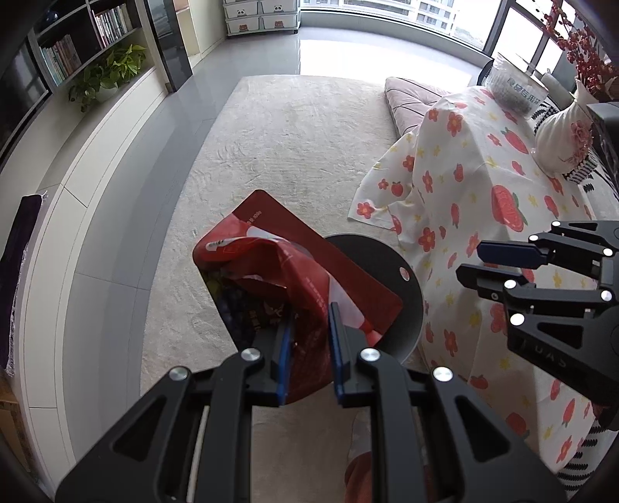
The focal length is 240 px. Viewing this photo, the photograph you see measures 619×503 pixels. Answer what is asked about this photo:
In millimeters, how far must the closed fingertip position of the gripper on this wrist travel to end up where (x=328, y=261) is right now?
70

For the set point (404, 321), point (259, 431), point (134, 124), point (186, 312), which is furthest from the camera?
point (134, 124)

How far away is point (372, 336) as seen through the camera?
17.7 centimetres

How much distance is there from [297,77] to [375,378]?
1.392 metres

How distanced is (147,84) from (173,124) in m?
0.388

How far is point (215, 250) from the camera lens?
120mm

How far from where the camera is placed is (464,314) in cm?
31.8

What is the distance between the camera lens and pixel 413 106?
79.6cm

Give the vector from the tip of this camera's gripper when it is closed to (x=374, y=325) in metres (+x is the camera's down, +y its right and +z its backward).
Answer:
(0.027, 0.053, -0.054)

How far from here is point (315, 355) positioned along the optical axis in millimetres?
106

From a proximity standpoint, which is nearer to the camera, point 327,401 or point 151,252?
point 327,401

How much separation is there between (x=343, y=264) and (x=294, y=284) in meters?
0.102

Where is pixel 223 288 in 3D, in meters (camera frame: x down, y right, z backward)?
(0.020, -0.047, -0.121)

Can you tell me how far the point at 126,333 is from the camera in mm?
546

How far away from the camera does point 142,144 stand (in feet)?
2.853

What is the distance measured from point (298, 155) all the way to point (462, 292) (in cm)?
68.2

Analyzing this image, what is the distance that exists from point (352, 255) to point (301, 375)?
30.8cm

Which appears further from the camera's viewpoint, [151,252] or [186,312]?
[151,252]

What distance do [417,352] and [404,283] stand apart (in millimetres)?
317

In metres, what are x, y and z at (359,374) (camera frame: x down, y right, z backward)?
(0.041, 0.016, -0.071)

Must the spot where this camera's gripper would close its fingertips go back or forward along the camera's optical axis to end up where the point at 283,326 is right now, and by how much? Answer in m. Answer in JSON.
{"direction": "back", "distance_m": 0.038}

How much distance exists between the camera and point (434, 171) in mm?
458

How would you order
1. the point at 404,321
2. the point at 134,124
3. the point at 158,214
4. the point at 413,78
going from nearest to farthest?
the point at 404,321
the point at 158,214
the point at 134,124
the point at 413,78

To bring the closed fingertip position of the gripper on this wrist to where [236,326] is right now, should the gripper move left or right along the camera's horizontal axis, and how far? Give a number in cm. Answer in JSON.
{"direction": "left", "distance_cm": 4.0}

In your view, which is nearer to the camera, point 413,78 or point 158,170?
point 158,170

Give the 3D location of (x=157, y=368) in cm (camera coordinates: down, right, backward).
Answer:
(33.4, -43.7, -51.0)

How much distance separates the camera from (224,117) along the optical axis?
2.933ft
